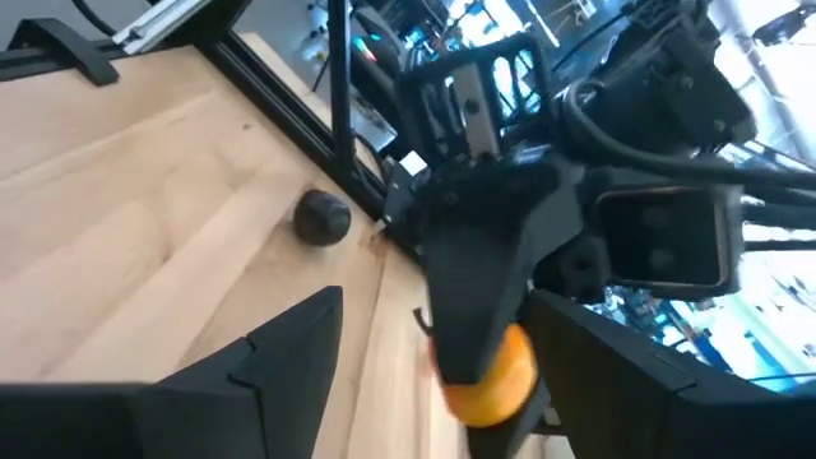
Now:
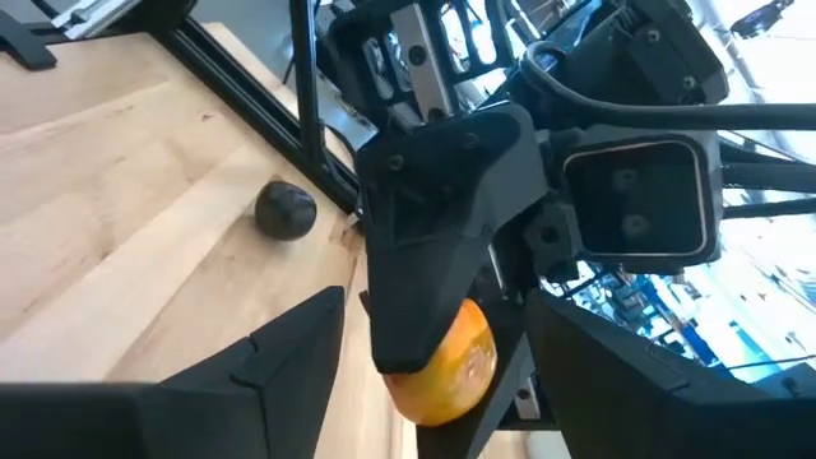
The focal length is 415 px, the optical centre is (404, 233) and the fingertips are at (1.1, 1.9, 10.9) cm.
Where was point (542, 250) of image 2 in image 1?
[574, 277]
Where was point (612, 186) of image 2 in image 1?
[641, 221]
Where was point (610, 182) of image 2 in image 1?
[639, 217]
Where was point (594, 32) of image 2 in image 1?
[630, 68]
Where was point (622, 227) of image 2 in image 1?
[649, 259]
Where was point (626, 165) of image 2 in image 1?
[655, 203]
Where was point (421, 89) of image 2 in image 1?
[474, 135]
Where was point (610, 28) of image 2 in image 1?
[645, 72]
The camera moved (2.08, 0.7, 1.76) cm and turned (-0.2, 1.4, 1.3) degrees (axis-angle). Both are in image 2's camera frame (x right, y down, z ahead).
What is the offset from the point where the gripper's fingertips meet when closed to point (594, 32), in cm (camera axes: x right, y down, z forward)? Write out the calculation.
Same point in image 1: (630, 68)
Lens distortion: small
With the camera's turn undone = (630, 68) rotated by (0.2, -1.4, -1.3) degrees = (614, 64)
Parallax in y = 64 - 32 = 32 px
Pixels from centre = 64 - 233 = -169 px
Depth = (focal length * move down - pixels from centre * move ahead) / parallax = (415 * 0.7 - (-169) * 1.76) / 32 = (290.5 - (-297.44)) / 32 = 587.94 / 32 = 18.4 cm
Right of the camera = (x - centre x) * depth / focal length = (594 - 404) * 18.4 / 415 = 8.4 cm
Down from the camera = (y - centre y) * depth / focal length = (32 - 233) * 18.4 / 415 = -8.9 cm
Offset = (right, down, depth) - fingertips = (8.4, -8.9, 18.4) - (1.1, 1.9, 10.9) = (7.3, -10.8, 7.5) cm
Is that point where the fingertips would close? no
